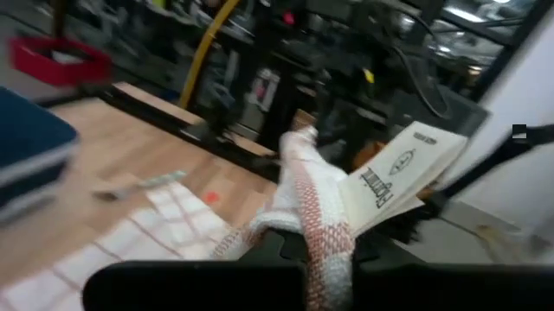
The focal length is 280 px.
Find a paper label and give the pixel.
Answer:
(394, 176)

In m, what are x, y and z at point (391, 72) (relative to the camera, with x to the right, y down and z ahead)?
(0.183, -0.139, 0.454)

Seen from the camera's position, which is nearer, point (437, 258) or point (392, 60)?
point (392, 60)

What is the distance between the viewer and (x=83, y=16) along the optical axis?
10.410ft

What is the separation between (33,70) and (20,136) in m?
2.30

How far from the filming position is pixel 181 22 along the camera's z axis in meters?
2.13

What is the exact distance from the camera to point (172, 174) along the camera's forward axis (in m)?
0.67

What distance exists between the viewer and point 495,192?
3.12 m

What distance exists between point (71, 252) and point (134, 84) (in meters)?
2.74

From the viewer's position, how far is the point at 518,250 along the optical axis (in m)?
2.82

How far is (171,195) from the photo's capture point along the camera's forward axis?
608 mm

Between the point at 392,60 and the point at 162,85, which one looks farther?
the point at 162,85

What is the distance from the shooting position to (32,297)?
0.35 m

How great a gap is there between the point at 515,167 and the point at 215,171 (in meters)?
3.49

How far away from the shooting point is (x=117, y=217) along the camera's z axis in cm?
50.6

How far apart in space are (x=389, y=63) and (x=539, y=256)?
332.4cm

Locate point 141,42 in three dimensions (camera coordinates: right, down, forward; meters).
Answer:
(-1.550, -1.299, 3.124)

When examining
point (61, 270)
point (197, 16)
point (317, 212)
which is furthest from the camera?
point (197, 16)
